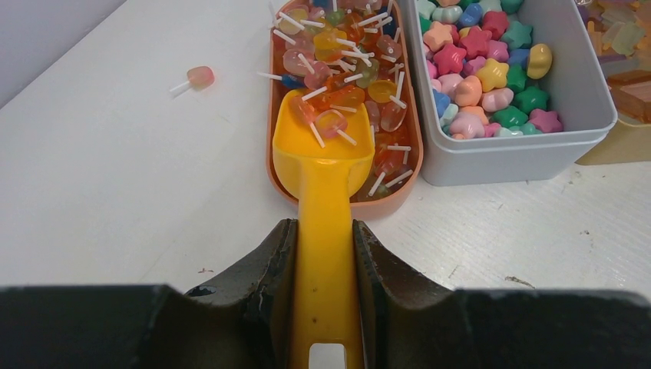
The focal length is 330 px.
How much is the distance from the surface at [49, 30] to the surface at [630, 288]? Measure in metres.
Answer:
roughly 0.530 metres
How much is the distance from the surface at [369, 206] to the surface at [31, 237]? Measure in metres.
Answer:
roughly 0.282 metres
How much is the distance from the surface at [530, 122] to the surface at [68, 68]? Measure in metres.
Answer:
roughly 0.438 metres
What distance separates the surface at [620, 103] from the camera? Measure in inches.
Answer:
roughly 8.9 inches
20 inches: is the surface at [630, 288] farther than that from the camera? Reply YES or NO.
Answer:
NO
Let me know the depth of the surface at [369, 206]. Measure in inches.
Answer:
roughly 8.3 inches
